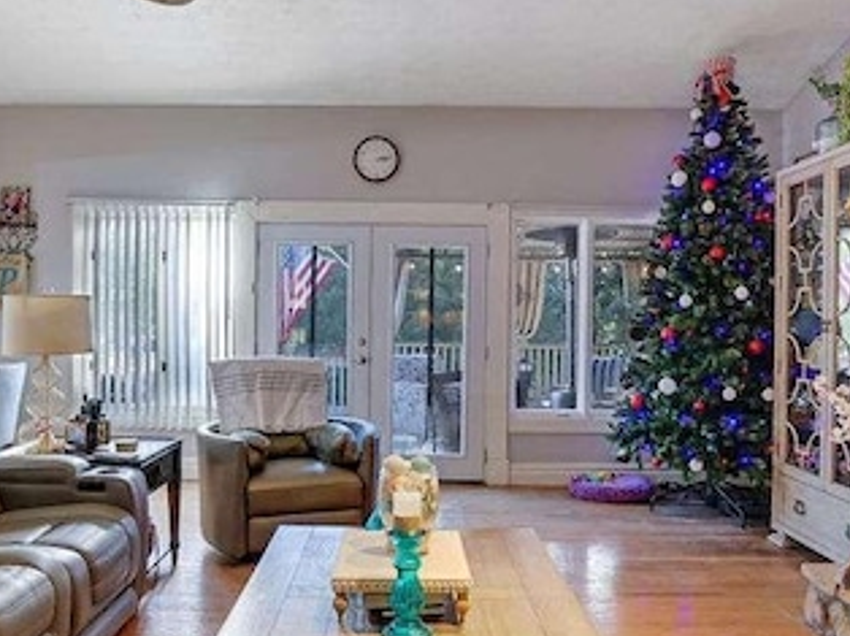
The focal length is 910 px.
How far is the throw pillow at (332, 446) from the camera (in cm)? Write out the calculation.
Edges: (307, 443), (358, 443)
Real size ~ 27.4 cm
Size in pixels = 358 - 307 = 51 px
Depth = focal length * real size / size in pixels = 910 * 27.4 / 51 = 488.9 cm
